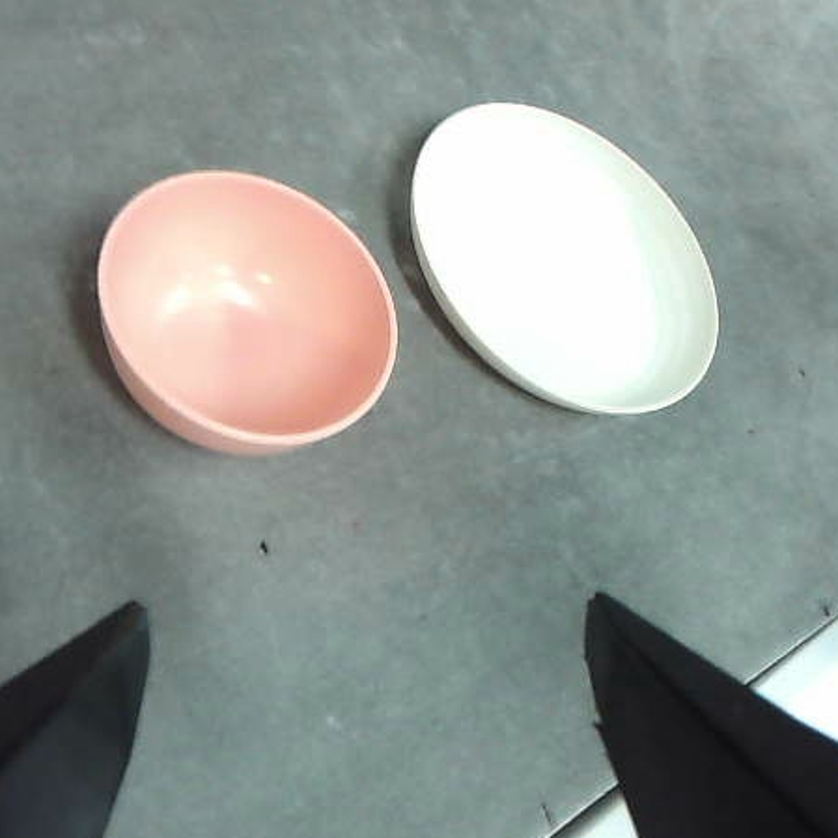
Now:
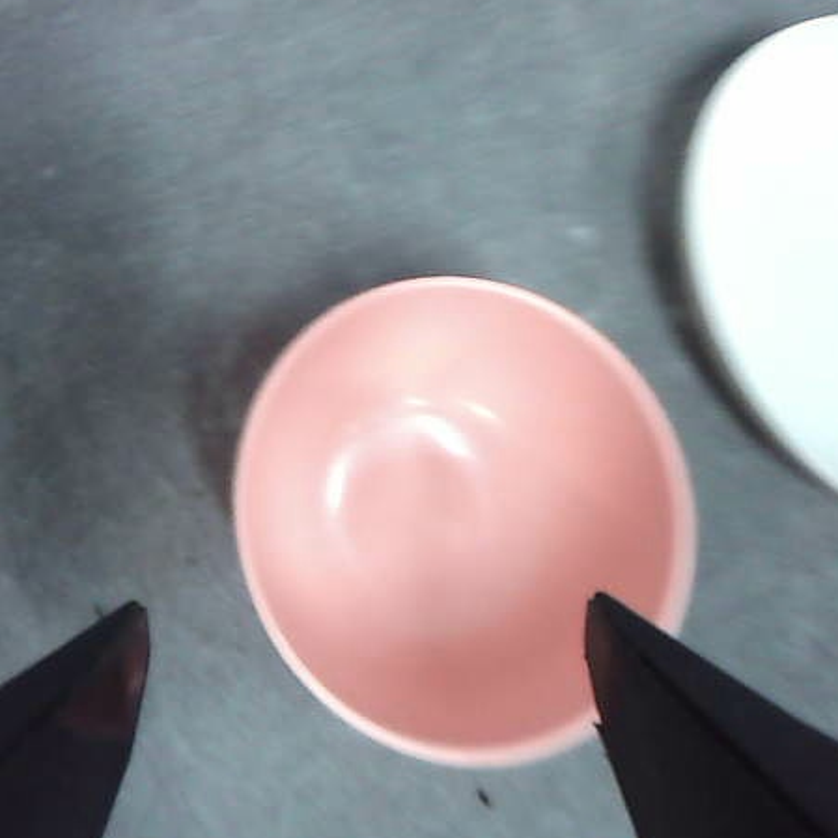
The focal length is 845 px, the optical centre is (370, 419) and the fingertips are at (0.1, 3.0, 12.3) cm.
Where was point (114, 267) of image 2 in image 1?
[12, 181]
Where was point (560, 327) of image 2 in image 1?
[323, 219]
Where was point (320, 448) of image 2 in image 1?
[154, 285]
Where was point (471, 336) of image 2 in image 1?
[262, 223]
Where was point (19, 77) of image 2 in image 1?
out of view
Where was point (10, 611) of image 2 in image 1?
out of view
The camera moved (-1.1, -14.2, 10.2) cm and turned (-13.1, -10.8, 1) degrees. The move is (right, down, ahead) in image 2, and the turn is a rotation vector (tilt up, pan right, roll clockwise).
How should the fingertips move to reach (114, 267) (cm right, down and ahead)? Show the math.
Match in image 1: (12, 181)
Lens distortion: small
Without the rotation = (12, 181) rotated by (13.1, 10.8, -1) degrees = (159, -18)
Disparity in y = -18 - 267 = -285 px
Pixels from centre = -18 - 419 = -437 px
Depth = (focal length * move down - pixels from centre * move ahead) / disparity = (845 * (-14.2) - (-437) * 10.2) / (-285) = (-11999 - (-4457.4)) / (-285) = -7541.6 / (-285) = 26.5 cm
Right of the camera = (x - centre x) * depth / focal length = (114 - 370) * 26.5 / 845 = -8.0 cm
Down from the camera = (y - centre y) * depth / focal length = (267 - 419) * 26.5 / 845 = -4.8 cm
Offset = (right, down, depth) - fingertips = (-8.0, -4.8, 26.5) - (0.1, 3.0, 12.3) = (-8.1, -7.8, 14.2) cm
Would the fingertips close on that exact spot? no
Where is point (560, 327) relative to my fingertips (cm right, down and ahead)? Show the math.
Match in image 1: (323, 219)
Lens distortion: small
Without the rotation = (323, 219) rotated by (13.1, 10.8, -1) degrees = (481, -4)
Disparity in y = -4 - 327 = -331 px
Pixels from centre = -4 - 419 = -423 px
Depth = (focal length * move down - pixels from centre * move ahead) / disparity = (845 * (-14.2) - (-423) * 10.2) / (-331) = (-11999 - (-4314.6)) / (-331) = -7684.4 / (-331) = 23.2 cm
Right of the camera = (x - centre x) * depth / focal length = (560 - 370) * 23.2 / 845 = 5.2 cm
Down from the camera = (y - centre y) * depth / focal length = (327 - 419) * 23.2 / 845 = -2.5 cm
Offset = (right, down, depth) - fingertips = (5.2, -2.5, 23.2) - (0.1, 3.0, 12.3) = (5.1, -5.5, 10.9) cm
Would the fingertips close on that exact spot? no
